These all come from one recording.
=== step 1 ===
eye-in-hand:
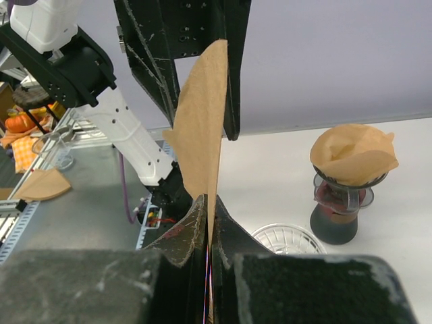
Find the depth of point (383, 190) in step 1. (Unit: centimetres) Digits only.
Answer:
57.6
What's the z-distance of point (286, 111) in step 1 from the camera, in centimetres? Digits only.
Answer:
78.4
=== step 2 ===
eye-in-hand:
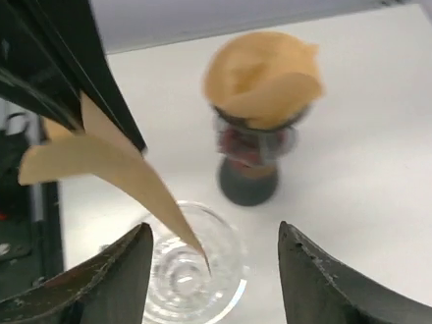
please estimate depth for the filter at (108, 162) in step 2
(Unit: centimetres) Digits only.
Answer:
12.4
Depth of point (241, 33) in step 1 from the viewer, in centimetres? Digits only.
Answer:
15.4
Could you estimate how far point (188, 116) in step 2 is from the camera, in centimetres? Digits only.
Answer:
62.7
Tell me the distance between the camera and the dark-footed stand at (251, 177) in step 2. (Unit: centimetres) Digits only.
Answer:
49.0
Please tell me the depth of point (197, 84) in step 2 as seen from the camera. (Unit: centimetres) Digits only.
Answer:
65.8
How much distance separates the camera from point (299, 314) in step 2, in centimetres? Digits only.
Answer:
10.9
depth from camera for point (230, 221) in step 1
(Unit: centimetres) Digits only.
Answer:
10.3
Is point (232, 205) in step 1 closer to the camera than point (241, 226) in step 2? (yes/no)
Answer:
No.
